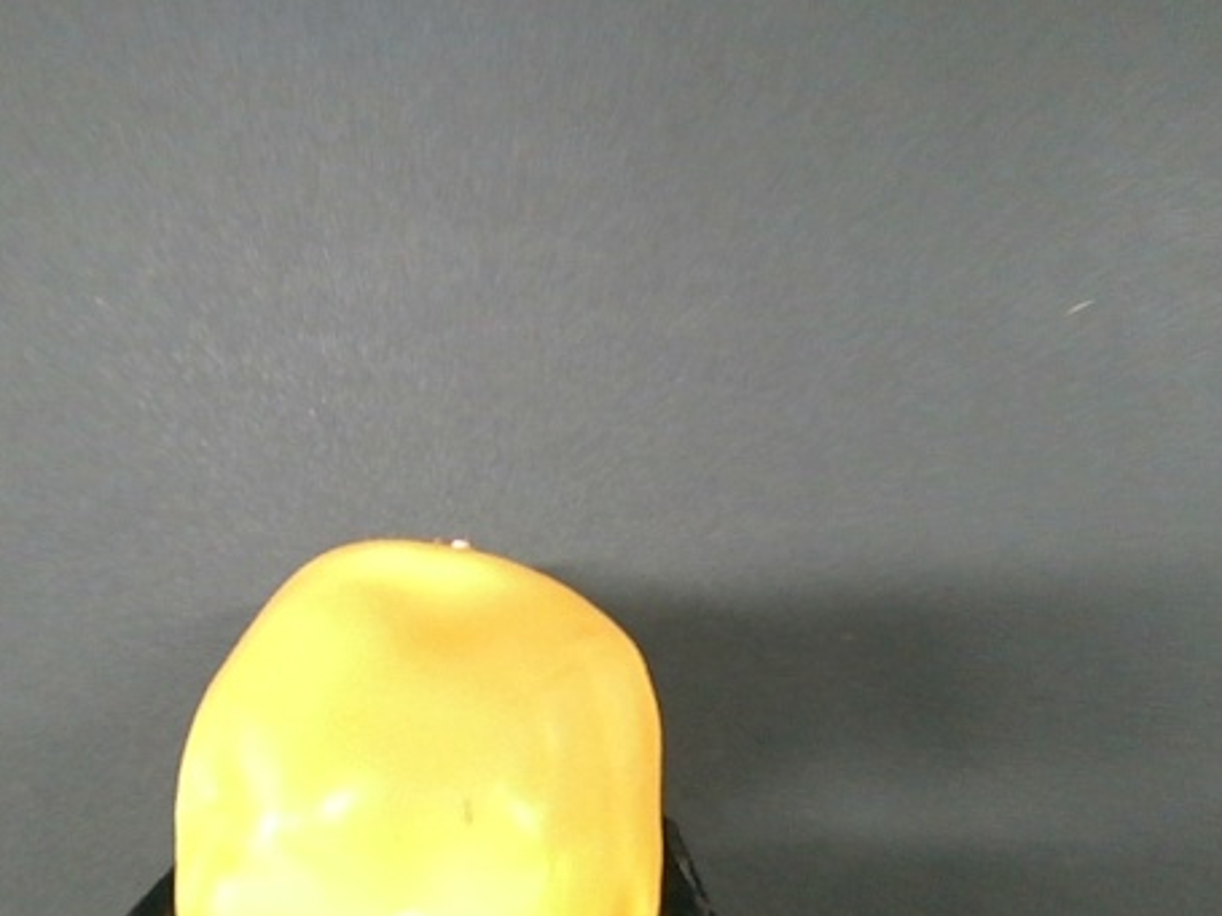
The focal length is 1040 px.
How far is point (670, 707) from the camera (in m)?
0.186
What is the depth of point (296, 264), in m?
0.189
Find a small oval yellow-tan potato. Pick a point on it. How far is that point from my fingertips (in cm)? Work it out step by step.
Where the fingertips would meet: pixel (439, 915), depth ≈ 16.4 cm
Small oval yellow-tan potato: pixel (423, 858), depth ≈ 11.9 cm
Forward = object depth - fingertip depth = 11.9 - 16.4 = -4.5 cm
Right of the fingertips ≈ 0.1 cm
Down from the fingertips ≈ -2.4 cm
Straight-line distance = sqrt(forward^2 + right^2 + down^2) = sqrt((-4.5)^2 + 0.1^2 + (-2.4)^2) = 5.1 cm
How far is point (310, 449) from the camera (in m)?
0.189
